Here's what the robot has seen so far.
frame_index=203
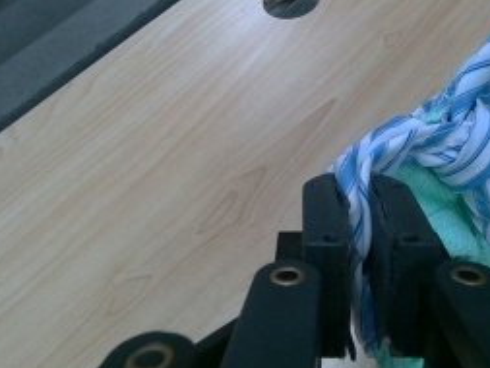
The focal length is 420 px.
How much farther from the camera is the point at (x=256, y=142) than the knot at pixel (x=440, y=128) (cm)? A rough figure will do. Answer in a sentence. The gap is 20 centimeters.
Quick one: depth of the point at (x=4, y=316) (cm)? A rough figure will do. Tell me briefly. About 28 centimeters.
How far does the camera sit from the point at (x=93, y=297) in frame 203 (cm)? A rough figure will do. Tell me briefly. Maybe 27 centimeters.
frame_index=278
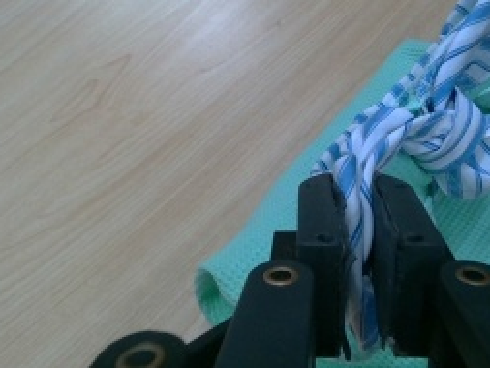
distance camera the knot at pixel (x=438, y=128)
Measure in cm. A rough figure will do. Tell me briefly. 9 centimeters.
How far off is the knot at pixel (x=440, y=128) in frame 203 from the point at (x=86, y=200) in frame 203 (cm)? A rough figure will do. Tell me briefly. Looks like 26 centimeters.
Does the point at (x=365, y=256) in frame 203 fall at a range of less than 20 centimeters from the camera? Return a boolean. True
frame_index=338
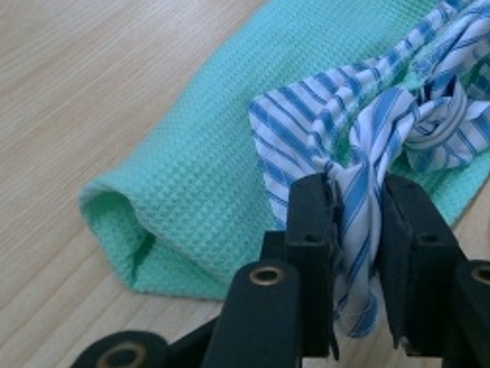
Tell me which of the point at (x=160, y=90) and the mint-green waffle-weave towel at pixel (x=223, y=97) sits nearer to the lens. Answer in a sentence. The nearer one is the mint-green waffle-weave towel at pixel (x=223, y=97).
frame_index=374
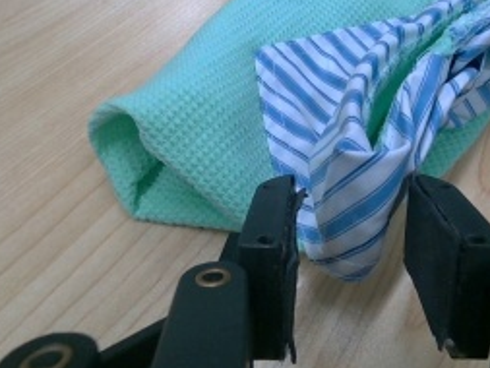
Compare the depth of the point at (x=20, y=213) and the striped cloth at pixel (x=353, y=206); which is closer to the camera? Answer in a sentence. The closer one is the striped cloth at pixel (x=353, y=206).
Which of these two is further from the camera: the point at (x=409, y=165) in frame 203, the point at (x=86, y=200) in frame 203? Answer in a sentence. The point at (x=86, y=200) in frame 203 is further away.
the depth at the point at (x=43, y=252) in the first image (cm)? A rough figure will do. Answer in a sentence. The point at (x=43, y=252) in the first image sits about 29 centimeters away.
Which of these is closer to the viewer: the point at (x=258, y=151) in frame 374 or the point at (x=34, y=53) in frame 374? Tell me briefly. The point at (x=258, y=151) in frame 374, I think.
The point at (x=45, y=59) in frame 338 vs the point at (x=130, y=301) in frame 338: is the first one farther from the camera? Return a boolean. True
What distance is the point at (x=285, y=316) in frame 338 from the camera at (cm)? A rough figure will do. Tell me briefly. About 6 centimeters.
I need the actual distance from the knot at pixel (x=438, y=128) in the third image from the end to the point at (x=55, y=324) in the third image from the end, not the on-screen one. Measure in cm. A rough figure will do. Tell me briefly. 18 centimeters
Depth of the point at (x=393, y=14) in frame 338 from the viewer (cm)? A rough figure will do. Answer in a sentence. I'd estimate 18 centimeters.
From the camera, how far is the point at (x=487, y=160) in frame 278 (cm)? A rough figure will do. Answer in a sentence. The camera is 10 centimeters from the point at (x=487, y=160) in frame 278.
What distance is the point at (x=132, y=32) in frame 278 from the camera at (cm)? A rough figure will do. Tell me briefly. About 29 centimeters.
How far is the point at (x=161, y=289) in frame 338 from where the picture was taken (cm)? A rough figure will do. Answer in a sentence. The depth is 15 centimeters.
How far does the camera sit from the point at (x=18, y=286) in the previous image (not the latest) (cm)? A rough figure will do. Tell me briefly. Looks like 16 centimeters.
